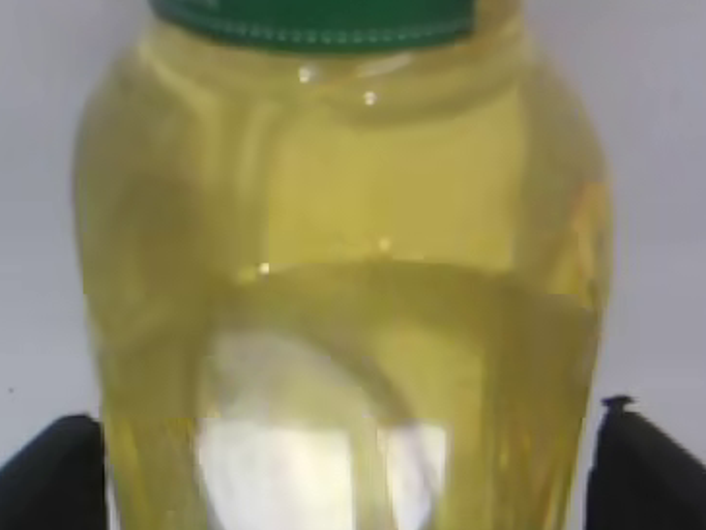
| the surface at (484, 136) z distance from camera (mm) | 151 |
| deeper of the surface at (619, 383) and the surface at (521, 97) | surface at (619, 383) |
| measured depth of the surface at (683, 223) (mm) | 162 |
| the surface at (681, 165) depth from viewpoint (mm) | 156 |
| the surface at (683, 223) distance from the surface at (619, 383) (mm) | 36 |
